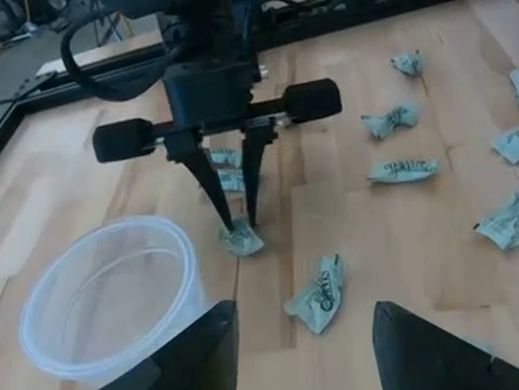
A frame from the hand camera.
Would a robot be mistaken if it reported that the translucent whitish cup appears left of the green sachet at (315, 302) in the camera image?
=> no
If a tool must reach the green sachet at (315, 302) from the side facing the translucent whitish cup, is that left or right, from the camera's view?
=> left
